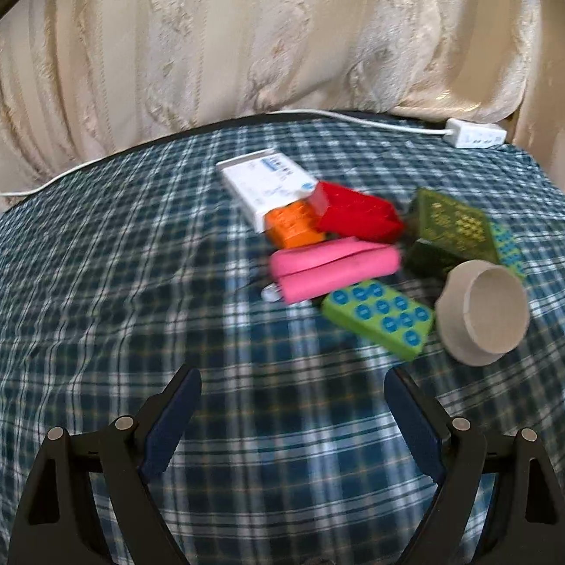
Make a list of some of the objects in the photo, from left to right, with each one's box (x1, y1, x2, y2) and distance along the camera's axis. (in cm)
1. white box: [216, 149, 317, 233], 20.9 cm
2. orange block: [265, 201, 325, 249], 17.7 cm
3. pink cylinder: [277, 245, 400, 304], 14.2 cm
4. red block: [307, 181, 404, 243], 15.7 cm
5. green block: [321, 279, 434, 361], 14.2 cm
6. dark green box: [405, 188, 499, 279], 15.3 cm
7. beige cup: [435, 260, 530, 366], 12.0 cm
8. white power strip: [443, 118, 507, 148], 29.9 cm
9. green block: [490, 221, 527, 282], 16.5 cm

